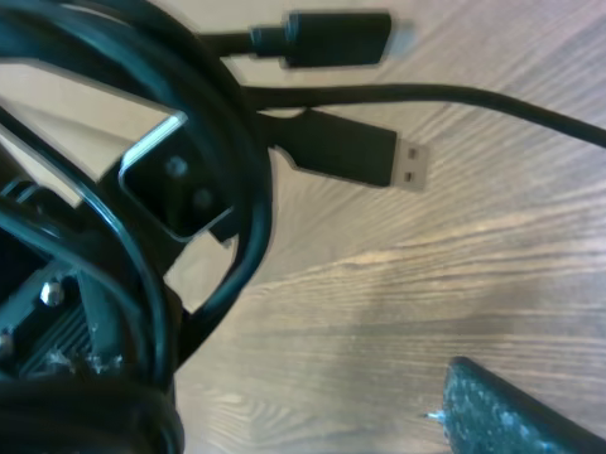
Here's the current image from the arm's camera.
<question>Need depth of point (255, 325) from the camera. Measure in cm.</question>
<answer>60.0 cm</answer>
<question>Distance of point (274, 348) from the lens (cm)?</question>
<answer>53.6 cm</answer>
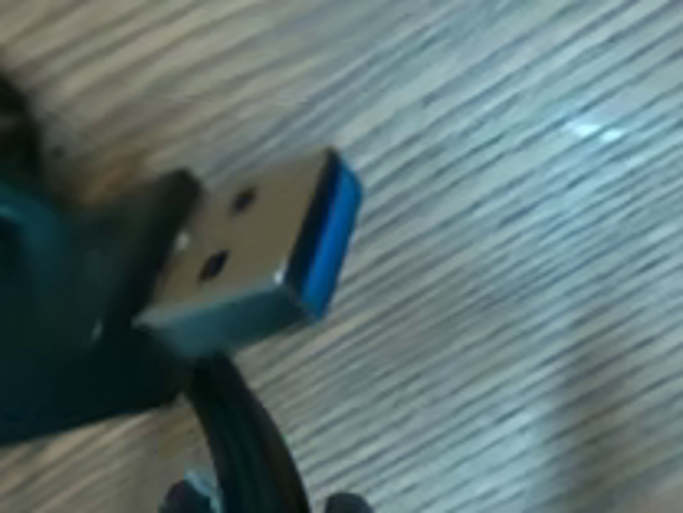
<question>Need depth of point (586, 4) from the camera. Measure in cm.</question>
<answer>19.7 cm</answer>
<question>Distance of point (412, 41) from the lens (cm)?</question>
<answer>20.7 cm</answer>
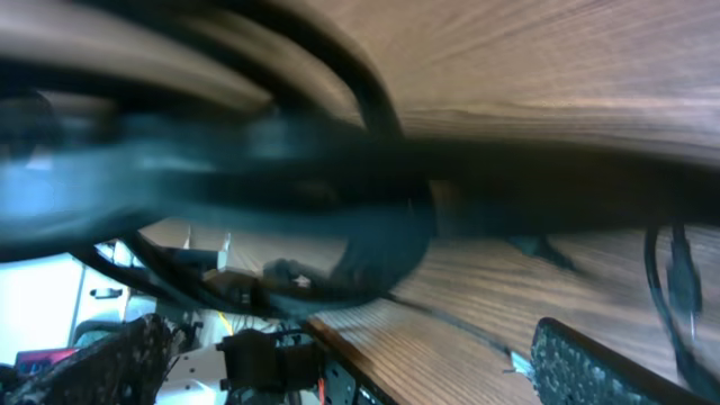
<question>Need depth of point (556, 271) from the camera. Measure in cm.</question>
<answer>31.7 cm</answer>
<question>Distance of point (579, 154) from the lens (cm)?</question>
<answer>31.6 cm</answer>
